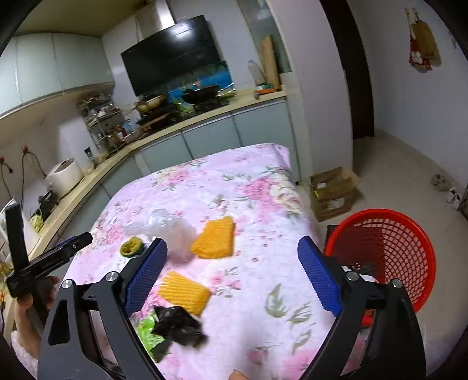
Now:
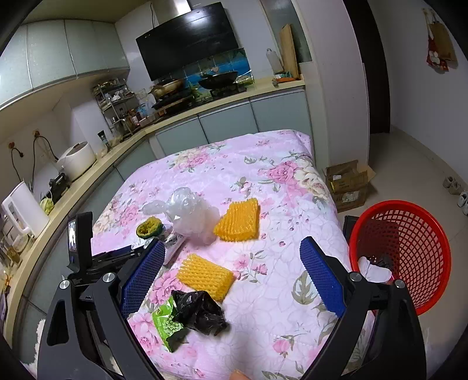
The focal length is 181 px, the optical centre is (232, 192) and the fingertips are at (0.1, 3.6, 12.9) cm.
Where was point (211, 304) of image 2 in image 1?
[189, 318]
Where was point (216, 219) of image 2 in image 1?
[193, 238]
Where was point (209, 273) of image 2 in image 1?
[187, 289]
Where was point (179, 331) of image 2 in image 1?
[161, 343]
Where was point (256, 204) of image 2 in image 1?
[231, 221]
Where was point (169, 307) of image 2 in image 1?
[152, 321]
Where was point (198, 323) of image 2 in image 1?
[176, 336]
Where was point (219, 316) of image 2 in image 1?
[197, 329]
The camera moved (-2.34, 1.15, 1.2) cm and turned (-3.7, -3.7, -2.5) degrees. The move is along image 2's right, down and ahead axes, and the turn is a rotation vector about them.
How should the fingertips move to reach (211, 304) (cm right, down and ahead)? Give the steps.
In image 1: (189, 318)
Lens distortion: too large to triangulate
Depth ≈ 16.7 cm
Right of the camera ≈ -2.3 cm
Down from the camera ≈ 12.1 cm
Offset = (right, down, depth) − fingertips = (-2.3, 12.1, 16.7) − (0.1, 3.6, 12.9) = (-2.4, 8.5, 3.8) cm
Is that point where the fingertips would close? no
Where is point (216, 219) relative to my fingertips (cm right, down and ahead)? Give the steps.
In image 1: (193, 238)
Lens distortion: too large to triangulate
Depth ≈ 28.5 cm
Right of the camera ≈ -2.6 cm
Down from the camera ≈ 4.4 cm
Offset = (right, down, depth) − fingertips = (-2.6, 4.4, 28.5) − (0.1, 3.6, 12.9) = (-2.7, 0.8, 15.6) cm
Is that point where the fingertips would close? no
